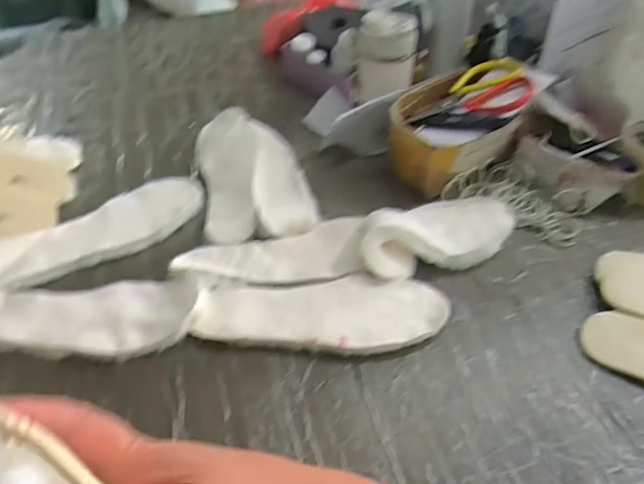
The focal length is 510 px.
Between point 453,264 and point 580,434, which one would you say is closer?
point 580,434

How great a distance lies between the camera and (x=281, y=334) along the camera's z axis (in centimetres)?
53.3

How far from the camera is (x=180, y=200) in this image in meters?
0.67

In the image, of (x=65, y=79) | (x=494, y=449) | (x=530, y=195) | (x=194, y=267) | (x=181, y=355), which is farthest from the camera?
(x=65, y=79)

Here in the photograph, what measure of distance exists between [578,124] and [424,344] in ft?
1.18

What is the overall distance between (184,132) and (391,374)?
1.649 feet

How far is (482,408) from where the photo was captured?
488mm

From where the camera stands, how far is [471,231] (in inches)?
24.16

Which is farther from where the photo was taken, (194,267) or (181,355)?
(194,267)

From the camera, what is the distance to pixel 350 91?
0.81 metres

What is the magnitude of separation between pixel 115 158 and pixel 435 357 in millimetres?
551

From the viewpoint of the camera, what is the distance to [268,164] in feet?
2.33

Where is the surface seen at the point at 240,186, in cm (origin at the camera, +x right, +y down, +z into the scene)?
(-10.9, -7.4, 68.2)

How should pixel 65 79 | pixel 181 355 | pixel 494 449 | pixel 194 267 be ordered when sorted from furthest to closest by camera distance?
pixel 65 79, pixel 194 267, pixel 181 355, pixel 494 449

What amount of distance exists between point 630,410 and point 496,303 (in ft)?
0.53

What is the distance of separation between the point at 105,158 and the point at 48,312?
292 mm

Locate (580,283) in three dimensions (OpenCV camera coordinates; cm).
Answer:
(29.3, 4.7, 57.8)

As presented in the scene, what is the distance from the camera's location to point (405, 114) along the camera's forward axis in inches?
28.60

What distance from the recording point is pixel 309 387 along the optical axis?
1.655 ft

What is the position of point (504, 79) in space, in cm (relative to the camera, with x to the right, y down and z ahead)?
(25.5, -22.7, 70.8)

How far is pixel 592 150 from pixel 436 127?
0.655ft

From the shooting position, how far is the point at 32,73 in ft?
3.07

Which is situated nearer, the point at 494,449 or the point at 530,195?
the point at 494,449
